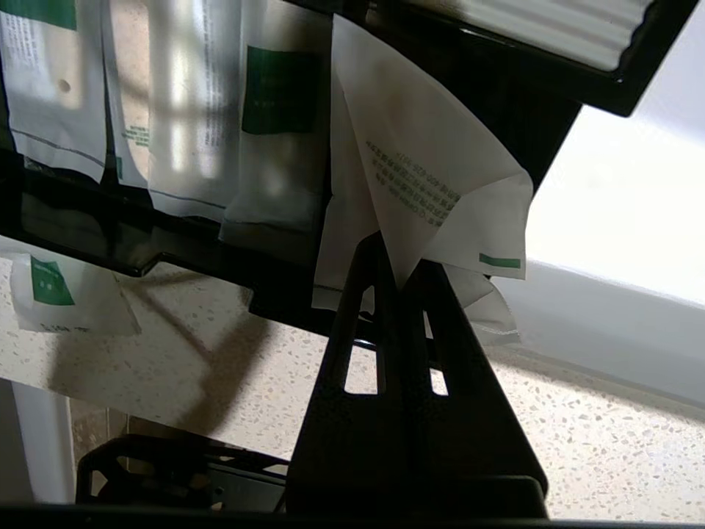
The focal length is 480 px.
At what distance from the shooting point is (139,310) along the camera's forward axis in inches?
10.57

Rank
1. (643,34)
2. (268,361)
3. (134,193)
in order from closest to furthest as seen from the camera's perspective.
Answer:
(643,34) → (134,193) → (268,361)

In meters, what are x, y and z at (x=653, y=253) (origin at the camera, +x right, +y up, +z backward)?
(0.184, 0.006, -0.288)

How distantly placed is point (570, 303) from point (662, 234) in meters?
0.067

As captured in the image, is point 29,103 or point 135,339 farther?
point 135,339

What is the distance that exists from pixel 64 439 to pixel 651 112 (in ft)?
2.955

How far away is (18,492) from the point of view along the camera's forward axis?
33.21 inches

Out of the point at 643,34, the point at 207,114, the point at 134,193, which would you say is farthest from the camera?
the point at 134,193

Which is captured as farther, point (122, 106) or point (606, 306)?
point (606, 306)

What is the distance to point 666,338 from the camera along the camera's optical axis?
0.917ft

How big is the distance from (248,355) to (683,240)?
0.881 ft

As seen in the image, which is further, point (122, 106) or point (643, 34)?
point (122, 106)

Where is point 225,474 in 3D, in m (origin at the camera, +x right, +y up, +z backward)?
(-0.112, -0.185, -0.414)

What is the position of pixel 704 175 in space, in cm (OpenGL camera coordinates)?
(19.9, 5.0, -26.6)

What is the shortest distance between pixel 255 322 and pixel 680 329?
255mm

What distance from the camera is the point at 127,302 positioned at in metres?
0.267

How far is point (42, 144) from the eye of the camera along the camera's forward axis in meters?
0.196

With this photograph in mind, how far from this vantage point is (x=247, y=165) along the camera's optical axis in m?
0.177

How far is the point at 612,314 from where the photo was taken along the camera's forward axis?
0.286m

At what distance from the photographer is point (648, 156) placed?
262 millimetres

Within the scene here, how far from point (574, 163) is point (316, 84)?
172 millimetres

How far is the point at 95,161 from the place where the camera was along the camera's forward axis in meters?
0.196

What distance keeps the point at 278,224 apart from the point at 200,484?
321 millimetres
